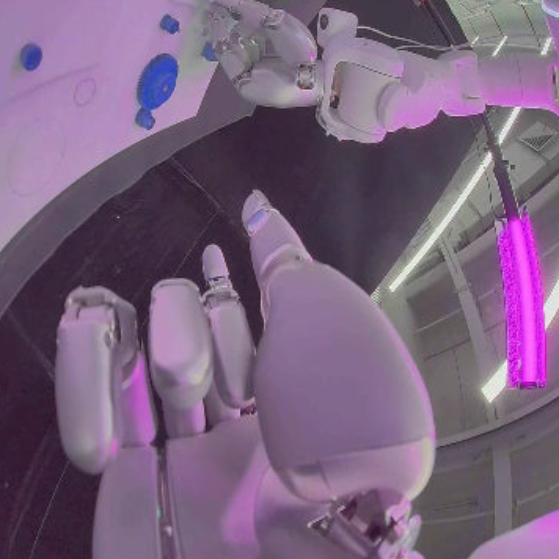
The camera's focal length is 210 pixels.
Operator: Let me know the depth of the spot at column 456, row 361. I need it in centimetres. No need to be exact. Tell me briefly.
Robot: 207 cm, roughly.
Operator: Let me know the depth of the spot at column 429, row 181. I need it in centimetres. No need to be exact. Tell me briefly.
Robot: 105 cm, roughly.
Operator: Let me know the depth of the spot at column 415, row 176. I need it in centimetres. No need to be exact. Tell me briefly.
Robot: 104 cm, roughly.
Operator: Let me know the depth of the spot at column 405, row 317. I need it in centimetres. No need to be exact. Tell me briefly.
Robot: 241 cm, roughly.
